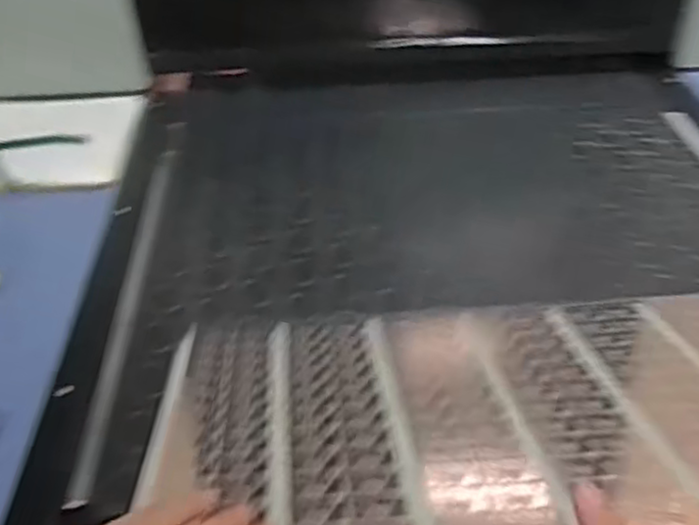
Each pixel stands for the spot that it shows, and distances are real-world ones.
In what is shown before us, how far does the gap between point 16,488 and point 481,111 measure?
2.419ft

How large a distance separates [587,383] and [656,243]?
25.7 centimetres

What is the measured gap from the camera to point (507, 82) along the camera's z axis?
1025mm

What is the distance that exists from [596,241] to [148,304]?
0.47m

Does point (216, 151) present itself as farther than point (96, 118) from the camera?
No

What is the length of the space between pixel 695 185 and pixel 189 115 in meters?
0.65

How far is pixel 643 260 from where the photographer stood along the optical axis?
27.92 inches

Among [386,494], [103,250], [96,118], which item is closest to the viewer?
[386,494]

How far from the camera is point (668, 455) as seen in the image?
45.4 cm

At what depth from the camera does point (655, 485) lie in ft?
1.40

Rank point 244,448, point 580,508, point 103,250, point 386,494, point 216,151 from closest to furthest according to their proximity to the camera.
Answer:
point 580,508 → point 386,494 → point 244,448 → point 103,250 → point 216,151

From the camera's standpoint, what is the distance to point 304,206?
31.06 inches

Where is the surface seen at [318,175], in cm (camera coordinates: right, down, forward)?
(-3.9, -10.4, 86.1)

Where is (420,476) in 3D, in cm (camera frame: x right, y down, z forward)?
(4.5, 13.7, 43.9)

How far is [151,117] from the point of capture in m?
0.98

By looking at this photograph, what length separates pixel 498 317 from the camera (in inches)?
25.34

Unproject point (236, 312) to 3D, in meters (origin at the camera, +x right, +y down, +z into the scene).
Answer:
(-0.108, 0.049, 0.657)

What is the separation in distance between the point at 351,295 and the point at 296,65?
64.2 centimetres

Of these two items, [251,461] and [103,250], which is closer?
[251,461]

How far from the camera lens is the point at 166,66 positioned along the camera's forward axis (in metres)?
1.07

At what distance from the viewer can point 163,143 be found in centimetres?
91.3

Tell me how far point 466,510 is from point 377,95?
0.70m
